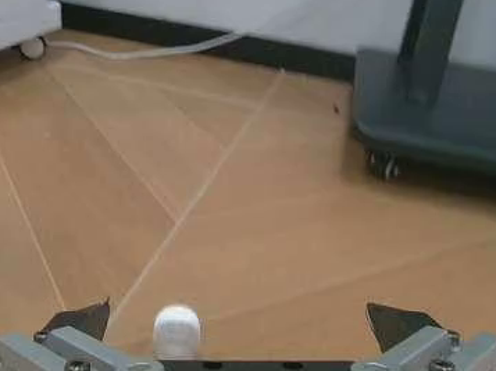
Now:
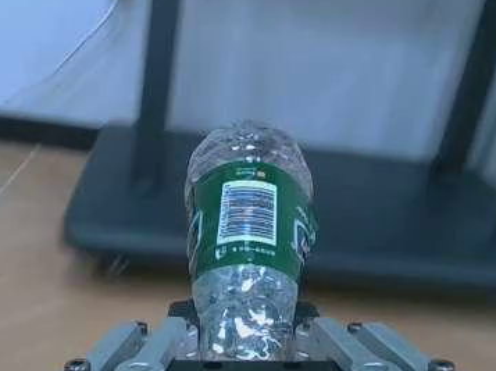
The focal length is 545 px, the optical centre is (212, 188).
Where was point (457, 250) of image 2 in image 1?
out of view
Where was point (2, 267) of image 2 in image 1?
[282, 160]
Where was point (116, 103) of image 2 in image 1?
[369, 30]
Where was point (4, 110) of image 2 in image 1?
[260, 33]
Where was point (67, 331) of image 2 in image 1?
[352, 217]
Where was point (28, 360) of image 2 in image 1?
[325, 233]
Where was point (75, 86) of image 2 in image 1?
[329, 12]
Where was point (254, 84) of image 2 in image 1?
out of view
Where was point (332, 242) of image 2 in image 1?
out of view
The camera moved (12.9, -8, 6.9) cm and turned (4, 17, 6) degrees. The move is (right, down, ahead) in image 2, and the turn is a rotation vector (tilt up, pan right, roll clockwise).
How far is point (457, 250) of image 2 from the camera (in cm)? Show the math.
Match in image 1: out of view, so can't triangulate
Depth ≈ 68.4 cm
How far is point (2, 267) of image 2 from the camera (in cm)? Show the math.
Match in image 1: (282, 160)
Lens distortion: small
With the camera's turn undone = (282, 160) rotated by (-4, -17, -6) degrees = (118, 200)
Shift in x = 118 - 2 = 116 px
Pixels from centre = 118 - 212 = -94 px
Depth = (focal length * move right - pixels from centre * move ahead) / shift = (545 * 12.9 - (-94) * 6.9) / 116 = (7030.5 - (-648.6)) / 116 = 7679.1 / 116 = 66.2 cm
